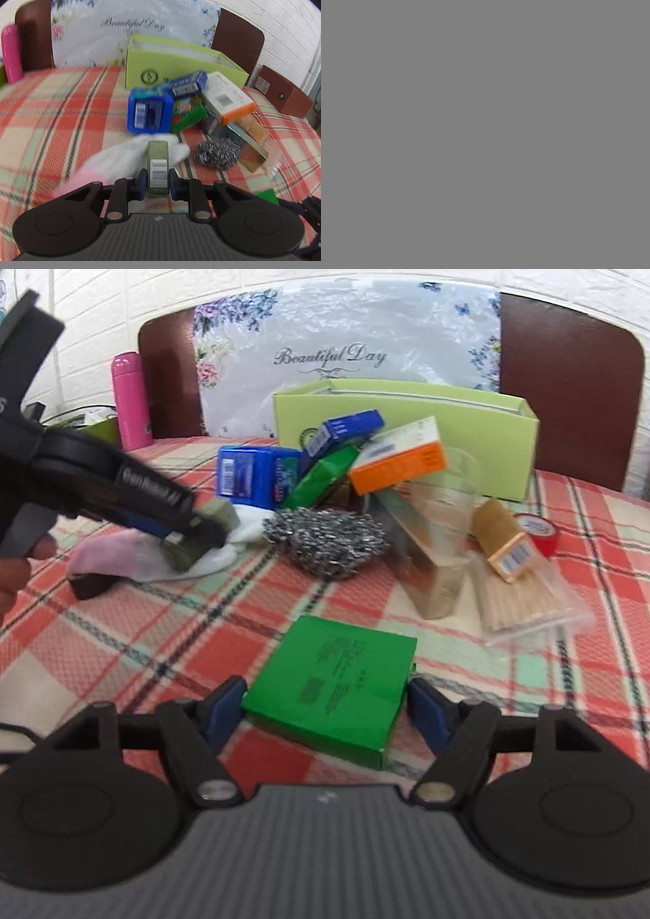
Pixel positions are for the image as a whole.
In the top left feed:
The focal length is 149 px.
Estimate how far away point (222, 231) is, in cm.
4.7
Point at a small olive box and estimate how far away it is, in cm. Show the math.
Position in the image: (158, 160)
Opposite edges: (146, 167), (169, 167)
Apparent span = 169 − 146 = 23 px
Actual span ≈ 2.0 cm
Distance from the camera = focal length × actual span / apparent span = 149 × 2.0 / 23 = 13.0 cm
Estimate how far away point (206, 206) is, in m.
0.07
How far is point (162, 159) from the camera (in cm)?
14.0
